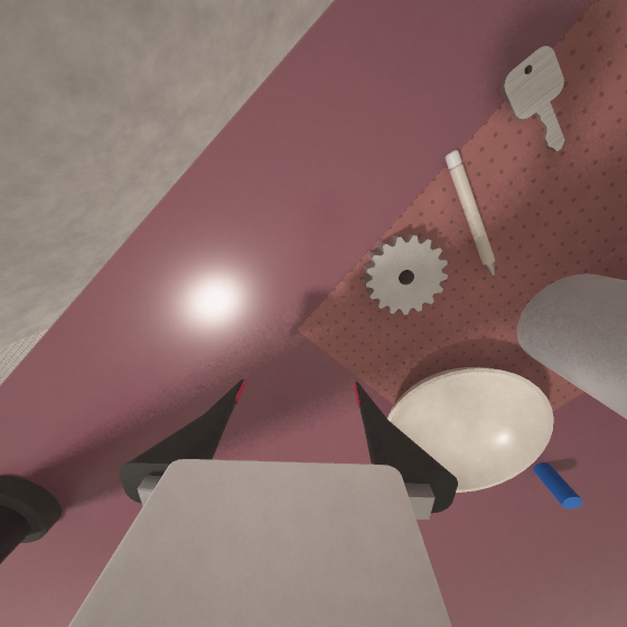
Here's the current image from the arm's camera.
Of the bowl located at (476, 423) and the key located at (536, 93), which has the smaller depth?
Of the bowl located at (476, 423) and the key located at (536, 93), the lower depth value goes to the key.
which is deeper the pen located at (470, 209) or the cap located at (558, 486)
From the camera's viewpoint, the farther of the pen located at (470, 209) and the cap located at (558, 486) is the cap.
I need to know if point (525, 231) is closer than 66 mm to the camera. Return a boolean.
False
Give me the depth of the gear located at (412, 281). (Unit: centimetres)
In this image, the depth of the gear located at (412, 281) is roughly 15.7 cm.
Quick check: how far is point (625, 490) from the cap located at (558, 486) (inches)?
The vector from point (625, 490) to the cap located at (558, 486) has a length of 3.9 in.
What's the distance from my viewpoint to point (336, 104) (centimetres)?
In camera coordinates, point (336, 104) has a depth of 14.2 cm.
